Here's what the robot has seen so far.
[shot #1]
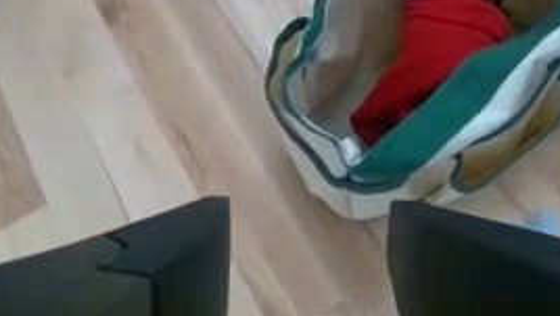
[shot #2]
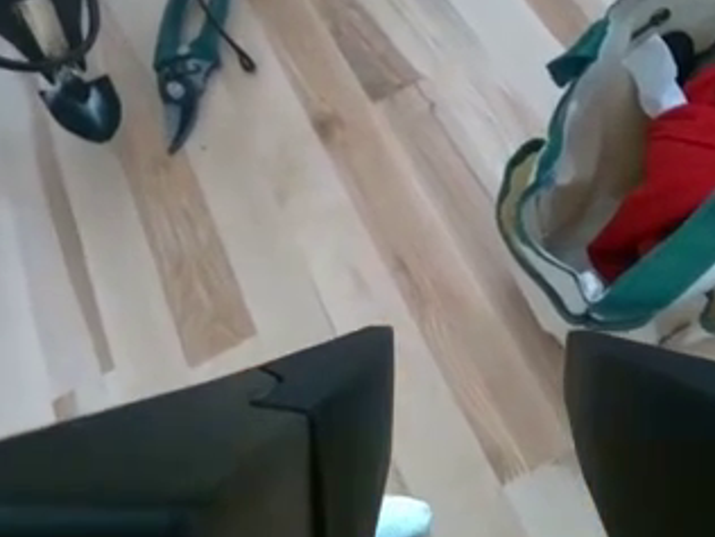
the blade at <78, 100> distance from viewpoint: 47.8 centimetres
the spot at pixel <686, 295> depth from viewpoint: 26.9 centimetres
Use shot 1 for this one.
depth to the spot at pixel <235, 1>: 47.7 centimetres
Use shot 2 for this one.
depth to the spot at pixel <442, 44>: 50.8 centimetres
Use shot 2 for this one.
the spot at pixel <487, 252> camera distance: 43.4 centimetres
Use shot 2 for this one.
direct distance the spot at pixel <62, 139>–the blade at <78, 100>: 9.6 centimetres
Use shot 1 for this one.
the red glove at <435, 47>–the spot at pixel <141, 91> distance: 20.9 centimetres
